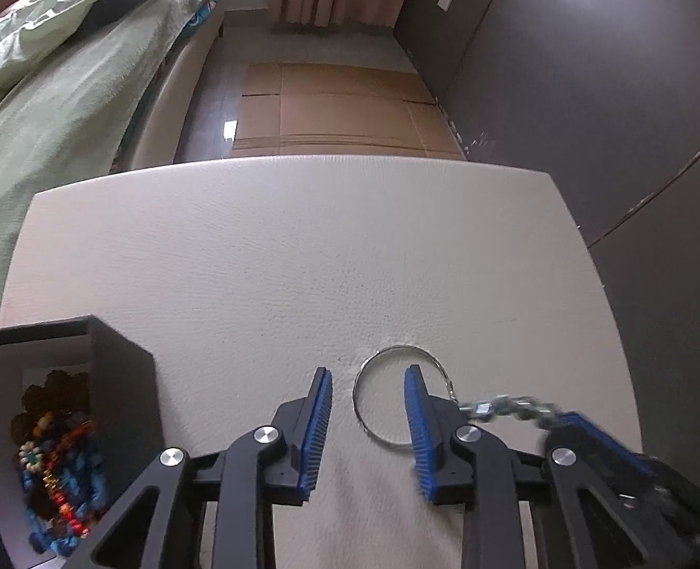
Prompt: Would you say the point at (357,280) lies more than 20cm from where the camera is?
Response: No

Prompt: Estimate depth: the point at (324,529). Measure in cm.
Response: 11.5cm

Prompt: Depth-wise, the point at (619,147) or the point at (298,180): which comes first?
Response: The point at (298,180)

